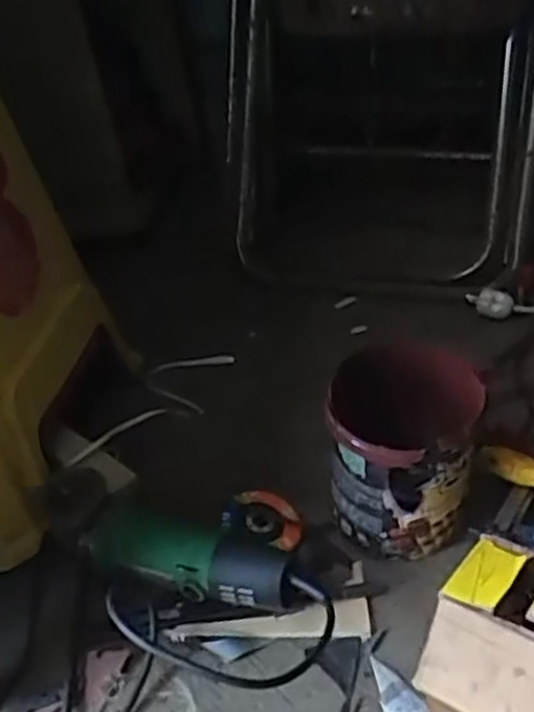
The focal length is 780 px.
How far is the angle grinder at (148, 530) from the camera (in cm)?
73.0
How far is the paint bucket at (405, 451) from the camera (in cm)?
72.2
